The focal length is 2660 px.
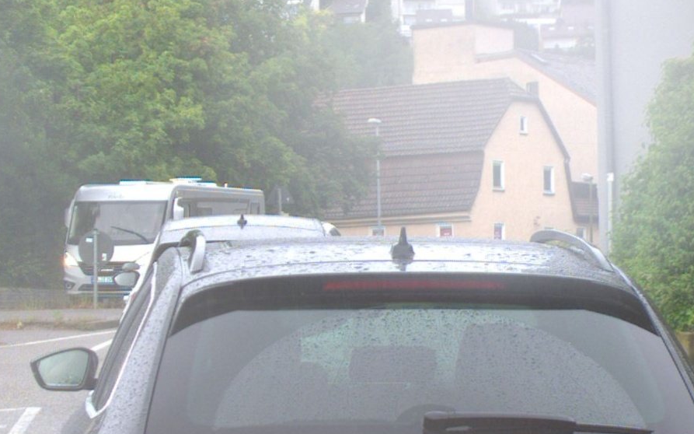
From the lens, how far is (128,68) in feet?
201

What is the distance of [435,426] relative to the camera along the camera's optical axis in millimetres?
5310

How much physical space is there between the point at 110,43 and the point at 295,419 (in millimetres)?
57330

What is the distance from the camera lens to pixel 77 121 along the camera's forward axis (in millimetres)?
60171

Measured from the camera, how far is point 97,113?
60.7m

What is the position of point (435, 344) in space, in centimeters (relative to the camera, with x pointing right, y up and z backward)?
(18, -25, -532)

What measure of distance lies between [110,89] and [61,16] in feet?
15.6

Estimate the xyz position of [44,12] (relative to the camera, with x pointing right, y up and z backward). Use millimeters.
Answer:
(-6196, 4177, -54599)

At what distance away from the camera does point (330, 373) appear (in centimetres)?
529

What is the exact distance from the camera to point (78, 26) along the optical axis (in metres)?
56.9

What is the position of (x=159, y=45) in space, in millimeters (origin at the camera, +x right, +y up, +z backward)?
(-4955, 4520, -70618)

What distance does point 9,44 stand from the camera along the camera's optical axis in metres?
54.2

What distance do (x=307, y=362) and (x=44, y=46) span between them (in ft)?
169

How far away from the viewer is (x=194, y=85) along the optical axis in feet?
202

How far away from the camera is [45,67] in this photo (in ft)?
180
